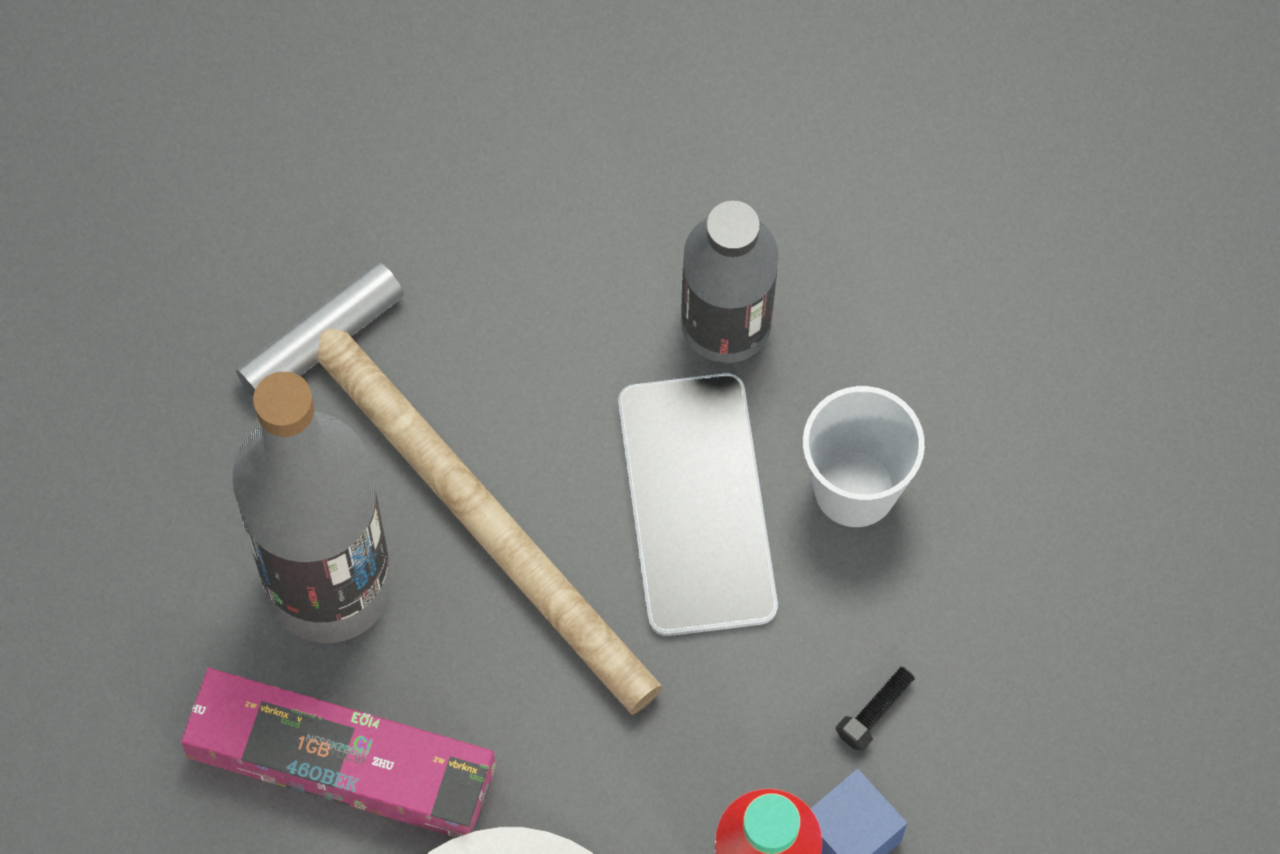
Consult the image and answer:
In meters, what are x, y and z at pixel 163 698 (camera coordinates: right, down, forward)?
(-0.281, 0.160, 2.039)

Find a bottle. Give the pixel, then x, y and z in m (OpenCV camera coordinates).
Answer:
(311, 515), at (-0.177, 0.048, 1.864)

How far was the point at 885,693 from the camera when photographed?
202.7 centimetres

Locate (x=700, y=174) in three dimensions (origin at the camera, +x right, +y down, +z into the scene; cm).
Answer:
(3.8, -15.8, 216.2)

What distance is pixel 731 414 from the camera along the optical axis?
2.096m

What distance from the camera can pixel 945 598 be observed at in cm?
206.3

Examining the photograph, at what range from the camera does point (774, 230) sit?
2148 millimetres

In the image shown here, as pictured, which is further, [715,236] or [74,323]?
[74,323]

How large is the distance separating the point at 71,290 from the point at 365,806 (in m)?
0.381

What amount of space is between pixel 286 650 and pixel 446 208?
30.1cm

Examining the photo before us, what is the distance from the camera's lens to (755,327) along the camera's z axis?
2.077 m

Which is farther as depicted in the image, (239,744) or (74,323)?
(74,323)

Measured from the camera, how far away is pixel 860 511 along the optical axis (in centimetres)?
203.5

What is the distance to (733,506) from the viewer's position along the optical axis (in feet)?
6.806

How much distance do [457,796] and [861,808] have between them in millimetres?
231

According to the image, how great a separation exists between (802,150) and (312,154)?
0.307 meters

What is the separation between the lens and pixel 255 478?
6.100ft
